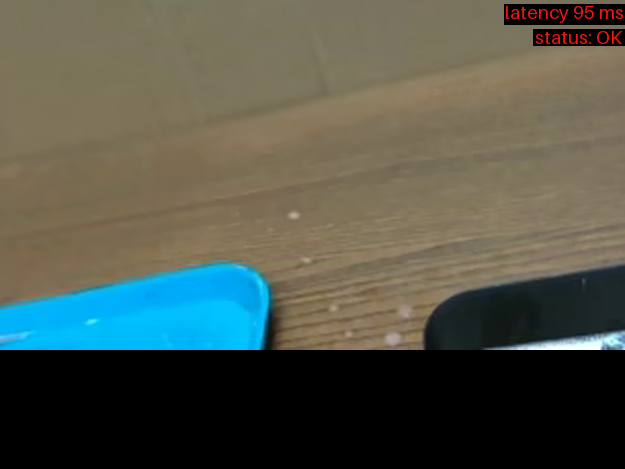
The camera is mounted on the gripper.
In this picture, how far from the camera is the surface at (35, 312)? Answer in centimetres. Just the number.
46.0
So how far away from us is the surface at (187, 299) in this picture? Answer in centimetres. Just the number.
43.0
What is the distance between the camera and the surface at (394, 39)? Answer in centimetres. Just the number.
61.8
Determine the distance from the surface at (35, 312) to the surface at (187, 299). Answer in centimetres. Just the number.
11.8
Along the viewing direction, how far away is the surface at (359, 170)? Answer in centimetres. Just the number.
51.6
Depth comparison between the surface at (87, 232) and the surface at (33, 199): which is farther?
surface at (33, 199)
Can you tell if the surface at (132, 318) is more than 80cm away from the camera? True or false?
False.
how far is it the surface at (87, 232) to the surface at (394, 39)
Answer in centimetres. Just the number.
32.6
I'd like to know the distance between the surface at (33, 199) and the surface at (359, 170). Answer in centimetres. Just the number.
34.9
